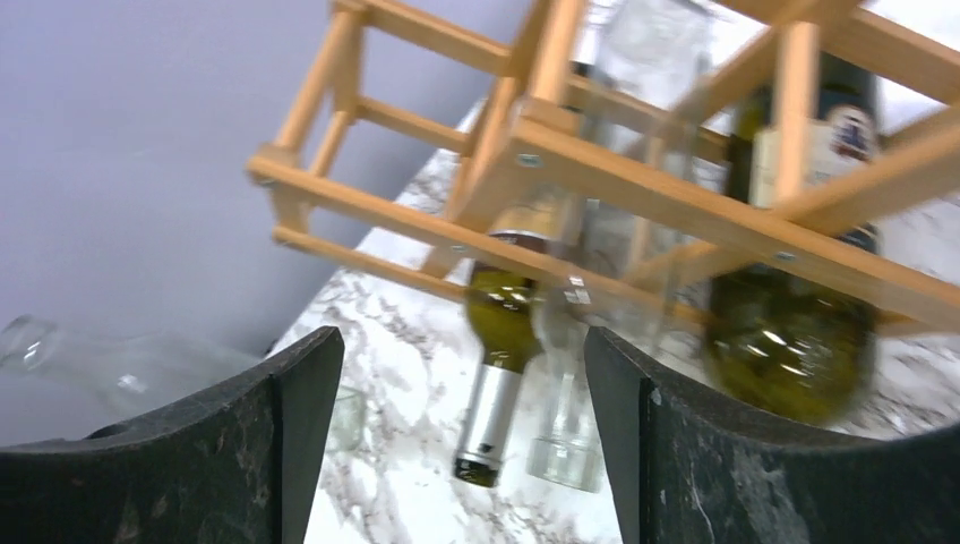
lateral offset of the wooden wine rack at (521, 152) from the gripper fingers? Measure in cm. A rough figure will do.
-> 2 cm to the right
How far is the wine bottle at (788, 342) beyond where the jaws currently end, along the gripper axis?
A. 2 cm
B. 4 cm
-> B.
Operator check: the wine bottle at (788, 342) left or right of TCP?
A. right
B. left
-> A.
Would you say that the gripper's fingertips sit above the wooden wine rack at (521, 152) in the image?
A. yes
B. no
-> B.
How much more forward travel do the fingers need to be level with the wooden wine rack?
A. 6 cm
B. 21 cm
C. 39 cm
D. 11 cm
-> A.
